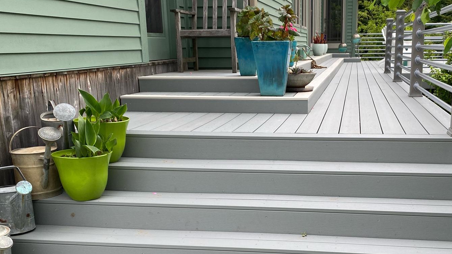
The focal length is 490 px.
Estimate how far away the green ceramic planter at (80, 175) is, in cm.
251.2
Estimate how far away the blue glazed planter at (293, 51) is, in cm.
539.1
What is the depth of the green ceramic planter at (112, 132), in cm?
282.2
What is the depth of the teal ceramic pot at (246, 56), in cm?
465.6
